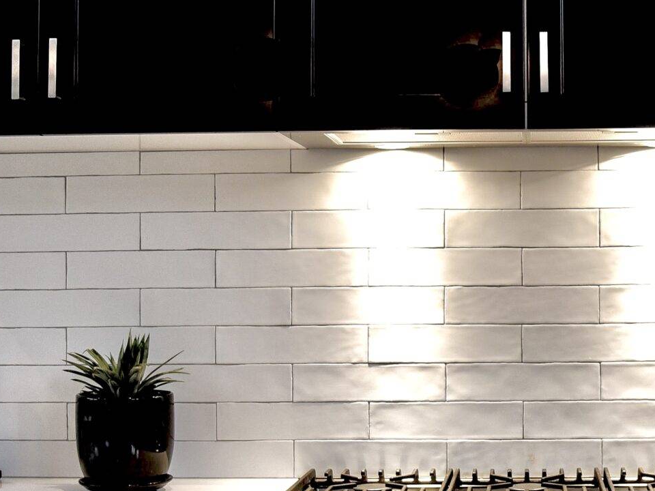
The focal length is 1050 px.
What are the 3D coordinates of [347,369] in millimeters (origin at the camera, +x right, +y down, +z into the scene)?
(53, 295, 2509)

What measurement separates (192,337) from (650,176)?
1150mm

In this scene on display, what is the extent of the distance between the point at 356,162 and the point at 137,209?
1.75ft

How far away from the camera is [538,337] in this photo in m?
2.42

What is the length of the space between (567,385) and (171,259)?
0.98 m

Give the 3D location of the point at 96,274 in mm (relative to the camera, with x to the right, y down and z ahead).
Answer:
(-532, 70, 2636)

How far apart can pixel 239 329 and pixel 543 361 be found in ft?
2.37

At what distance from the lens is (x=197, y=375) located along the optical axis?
2.58 m

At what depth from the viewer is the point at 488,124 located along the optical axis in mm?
2073

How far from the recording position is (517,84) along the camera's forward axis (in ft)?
6.78

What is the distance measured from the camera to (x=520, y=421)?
2420mm

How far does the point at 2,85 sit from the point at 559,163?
120cm

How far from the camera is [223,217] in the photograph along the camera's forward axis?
2581 millimetres

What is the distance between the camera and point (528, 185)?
243cm

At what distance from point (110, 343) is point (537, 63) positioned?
48.6 inches

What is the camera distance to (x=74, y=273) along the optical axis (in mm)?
2648

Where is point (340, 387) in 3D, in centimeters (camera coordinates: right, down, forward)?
(4, 34, 251)

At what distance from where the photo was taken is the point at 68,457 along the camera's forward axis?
2648mm
